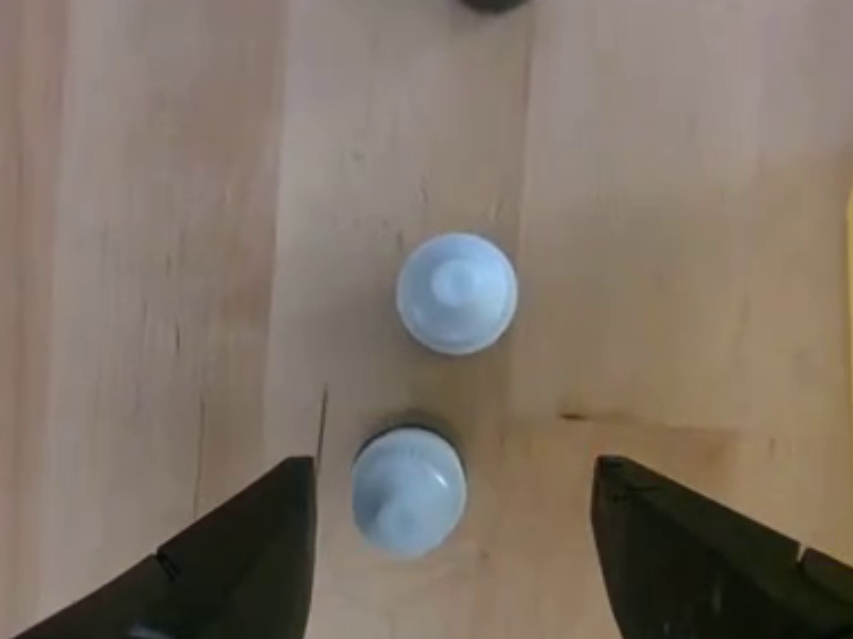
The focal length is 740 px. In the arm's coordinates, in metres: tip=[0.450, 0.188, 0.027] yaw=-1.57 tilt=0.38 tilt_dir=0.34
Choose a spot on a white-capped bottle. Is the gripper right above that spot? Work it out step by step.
White-capped bottle: at (408, 490)
Where the gripper would land: (469, 495)
Error right in the image: about -0.007 m
Error up in the image: about 0.002 m
Image right, in the arm's axes = (cos(yaw), sin(yaw)) = (cos(-1.57), sin(-1.57)) = (0.001, -1.000)
Image up, in the arm's axes = (-sin(yaw), cos(yaw)) = (1.000, 0.001)
Move = error right * image right + error up * image up = -0.007 * (0.001, -1.000) + 0.002 * (1.000, 0.001) = (0.002, 0.007) m
Goal = tip + move = (0.450, 0.188) + (0.002, 0.007) = (0.452, 0.195) m
Length of the move = sqrt(0.002^2 + 0.007^2) = 0.007 m
Lined up (within 0.02 m)? 0.007 < 0.02, so yes
